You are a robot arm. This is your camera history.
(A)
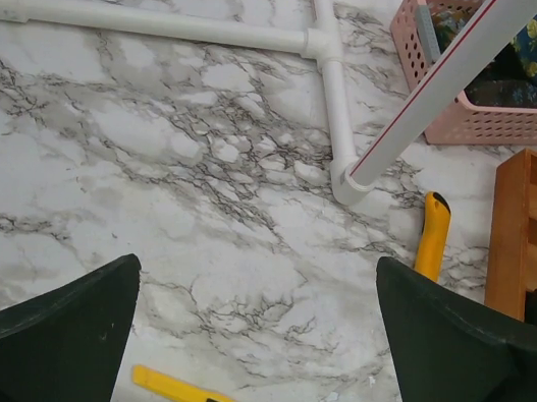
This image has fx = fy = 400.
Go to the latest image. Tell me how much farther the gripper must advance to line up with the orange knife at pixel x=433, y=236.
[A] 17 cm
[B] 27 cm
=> A
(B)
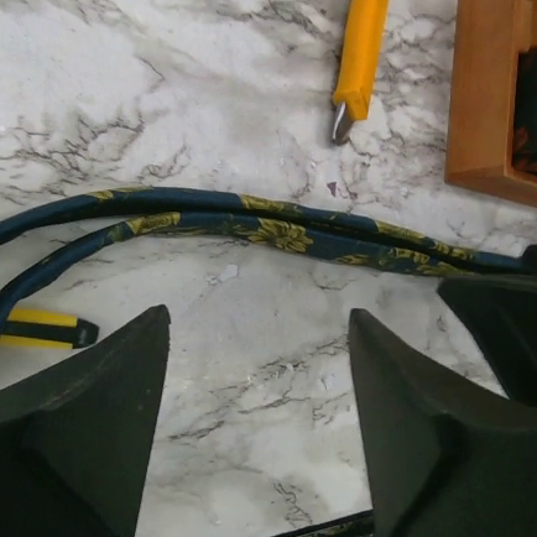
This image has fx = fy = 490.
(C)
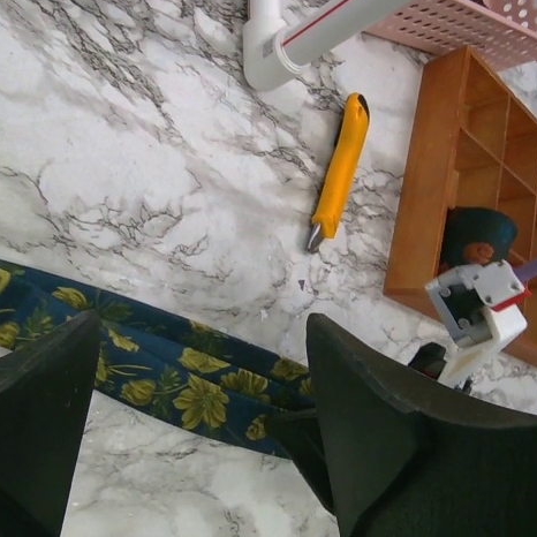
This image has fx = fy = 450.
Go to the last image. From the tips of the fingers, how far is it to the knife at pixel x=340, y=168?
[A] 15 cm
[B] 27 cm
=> B
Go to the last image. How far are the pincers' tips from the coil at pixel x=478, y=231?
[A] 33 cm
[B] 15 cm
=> A
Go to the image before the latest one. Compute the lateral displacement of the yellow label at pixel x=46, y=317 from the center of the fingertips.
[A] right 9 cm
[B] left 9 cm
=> B
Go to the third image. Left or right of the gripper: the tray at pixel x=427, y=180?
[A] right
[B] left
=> A
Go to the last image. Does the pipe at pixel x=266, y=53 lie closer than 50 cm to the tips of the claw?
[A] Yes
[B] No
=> A
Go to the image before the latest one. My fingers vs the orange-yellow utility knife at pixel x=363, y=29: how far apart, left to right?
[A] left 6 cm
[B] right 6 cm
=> B
